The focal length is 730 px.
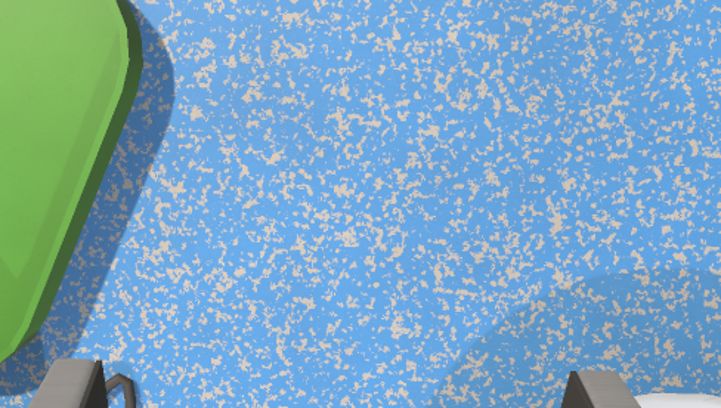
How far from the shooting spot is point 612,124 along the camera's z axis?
24.1 cm

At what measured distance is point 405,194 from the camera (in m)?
0.243

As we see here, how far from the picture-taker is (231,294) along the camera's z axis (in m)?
0.246

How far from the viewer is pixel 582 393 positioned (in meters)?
0.148

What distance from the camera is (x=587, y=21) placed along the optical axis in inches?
9.36

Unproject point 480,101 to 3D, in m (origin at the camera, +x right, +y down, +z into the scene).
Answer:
(0.038, -0.032, 0.240)

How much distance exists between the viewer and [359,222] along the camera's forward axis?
0.244m

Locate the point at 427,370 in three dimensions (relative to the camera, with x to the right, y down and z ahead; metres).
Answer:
(0.022, 0.056, 0.249)

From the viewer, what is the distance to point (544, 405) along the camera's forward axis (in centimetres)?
25.0

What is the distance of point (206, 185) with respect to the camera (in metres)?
0.242

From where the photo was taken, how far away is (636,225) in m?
0.244

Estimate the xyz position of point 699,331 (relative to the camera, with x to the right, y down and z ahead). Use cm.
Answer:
(10.9, 4.2, 24.8)
